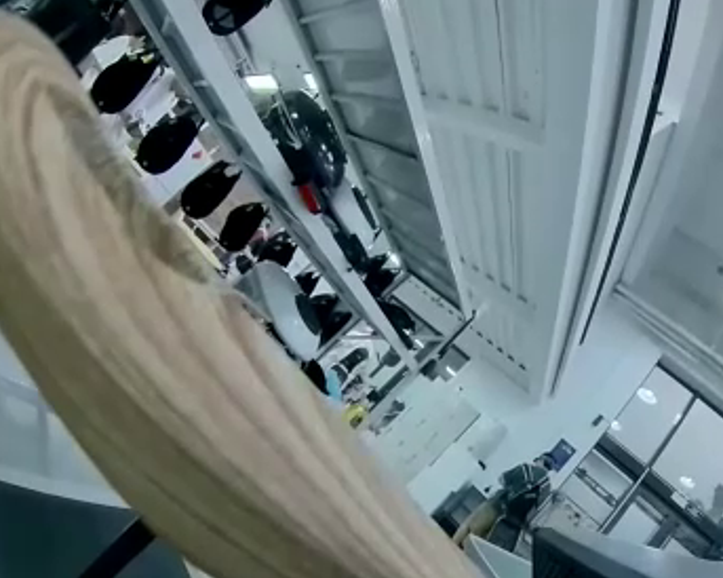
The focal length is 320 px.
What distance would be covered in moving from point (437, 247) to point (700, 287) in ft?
15.878

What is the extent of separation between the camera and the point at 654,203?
2.996 meters

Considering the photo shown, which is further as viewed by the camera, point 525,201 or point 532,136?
point 525,201

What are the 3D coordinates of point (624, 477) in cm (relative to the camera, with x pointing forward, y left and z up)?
(282.6, -355.3, -251.6)

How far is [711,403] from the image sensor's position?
2728 mm

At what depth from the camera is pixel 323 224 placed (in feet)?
3.281

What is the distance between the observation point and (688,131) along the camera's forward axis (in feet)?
7.264

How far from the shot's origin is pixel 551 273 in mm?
2054

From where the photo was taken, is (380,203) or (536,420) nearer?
(380,203)

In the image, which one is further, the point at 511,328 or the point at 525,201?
the point at 511,328

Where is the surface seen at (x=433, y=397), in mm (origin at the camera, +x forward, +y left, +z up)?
(4147, -935, -1475)

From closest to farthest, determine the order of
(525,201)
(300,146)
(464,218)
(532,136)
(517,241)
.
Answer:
(300,146) < (532,136) < (525,201) < (517,241) < (464,218)

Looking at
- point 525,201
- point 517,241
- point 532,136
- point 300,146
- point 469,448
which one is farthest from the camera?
point 469,448

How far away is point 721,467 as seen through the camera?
214.2 cm

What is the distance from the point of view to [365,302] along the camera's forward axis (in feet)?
4.120

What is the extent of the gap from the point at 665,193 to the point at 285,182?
14.040 feet

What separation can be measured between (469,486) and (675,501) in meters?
3.156

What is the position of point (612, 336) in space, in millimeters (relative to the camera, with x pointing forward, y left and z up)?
(3945, -3864, -549)

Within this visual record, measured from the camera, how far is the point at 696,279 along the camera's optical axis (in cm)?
313.0

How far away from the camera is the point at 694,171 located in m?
2.552

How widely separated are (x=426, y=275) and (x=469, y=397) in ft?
10.221

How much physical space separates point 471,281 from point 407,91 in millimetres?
2915

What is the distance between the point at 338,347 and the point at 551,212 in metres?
1.574
